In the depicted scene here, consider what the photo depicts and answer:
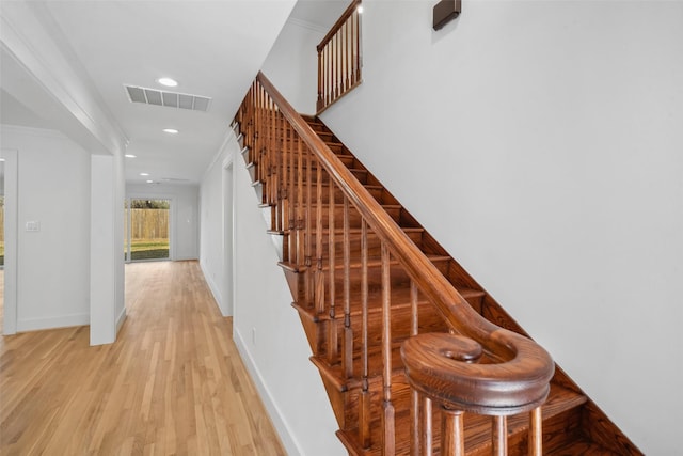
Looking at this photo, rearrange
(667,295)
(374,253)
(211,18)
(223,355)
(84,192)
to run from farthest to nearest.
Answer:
(84,192)
(223,355)
(374,253)
(211,18)
(667,295)

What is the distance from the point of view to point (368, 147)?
9.12ft

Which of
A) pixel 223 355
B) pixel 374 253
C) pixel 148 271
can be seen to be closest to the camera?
pixel 374 253

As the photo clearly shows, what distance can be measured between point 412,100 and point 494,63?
25.5 inches

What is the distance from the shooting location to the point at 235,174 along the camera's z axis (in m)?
3.31

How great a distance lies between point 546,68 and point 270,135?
5.43 feet

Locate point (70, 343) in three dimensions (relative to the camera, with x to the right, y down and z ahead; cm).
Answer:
(-288, 123, 340)

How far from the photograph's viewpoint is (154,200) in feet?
33.1

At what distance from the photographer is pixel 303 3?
360cm

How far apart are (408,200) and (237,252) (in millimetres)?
1802

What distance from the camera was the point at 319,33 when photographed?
4.11m

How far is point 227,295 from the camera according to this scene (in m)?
4.34

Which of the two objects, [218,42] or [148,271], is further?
[148,271]

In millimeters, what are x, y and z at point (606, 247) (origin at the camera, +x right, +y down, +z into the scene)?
(1079, 78, 1303)

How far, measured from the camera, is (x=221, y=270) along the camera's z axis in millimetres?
4609

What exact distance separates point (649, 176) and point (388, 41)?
78.8 inches

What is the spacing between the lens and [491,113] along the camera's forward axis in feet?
5.77

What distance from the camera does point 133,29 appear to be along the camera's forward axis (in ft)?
5.75

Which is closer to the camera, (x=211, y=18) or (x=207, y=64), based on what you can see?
(x=211, y=18)

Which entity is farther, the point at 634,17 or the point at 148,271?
the point at 148,271

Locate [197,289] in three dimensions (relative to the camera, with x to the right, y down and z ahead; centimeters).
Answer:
(-263, 113, 587)

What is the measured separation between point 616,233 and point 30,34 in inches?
109

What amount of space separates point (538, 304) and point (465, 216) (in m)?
0.61
